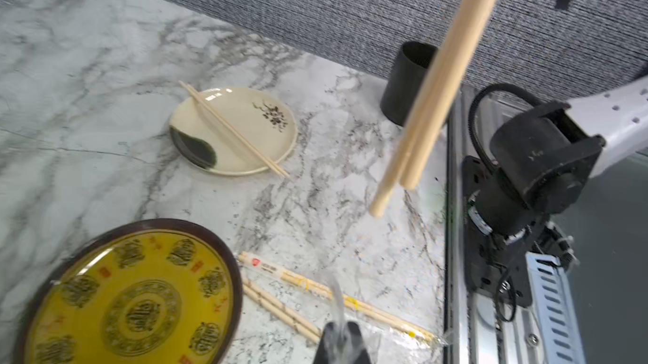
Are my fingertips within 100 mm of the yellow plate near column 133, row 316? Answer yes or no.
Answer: no
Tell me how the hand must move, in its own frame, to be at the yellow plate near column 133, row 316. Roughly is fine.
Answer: 0.16 m to the left, 0.13 m down and 0.11 m forward
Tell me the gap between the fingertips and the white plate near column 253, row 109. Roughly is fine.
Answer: 0.37 m
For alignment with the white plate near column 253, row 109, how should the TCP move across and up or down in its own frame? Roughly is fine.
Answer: 0.11 m to the left and 0.05 m down
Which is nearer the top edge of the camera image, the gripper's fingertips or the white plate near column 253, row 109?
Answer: the white plate near column 253, row 109
